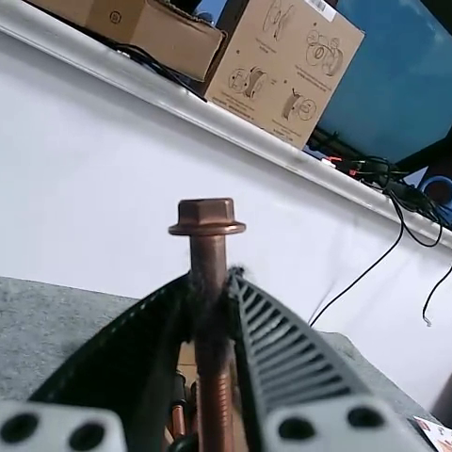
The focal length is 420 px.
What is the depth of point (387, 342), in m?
0.873
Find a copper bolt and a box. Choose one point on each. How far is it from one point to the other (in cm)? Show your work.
Copper bolt: pixel (206, 220), depth: about 11.8 cm
Box: pixel (290, 49), depth: about 53.7 cm
Gap across the image: about 24.4 cm
Depth gap = 53.7 - 11.8 = 41.9 cm
Total distance = sqrt(gap across the image^2 + depth gap^2) = sqrt(24.4^2 + 41.9^2) = 48.5 cm
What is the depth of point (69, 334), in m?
0.422
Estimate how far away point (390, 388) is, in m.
0.682
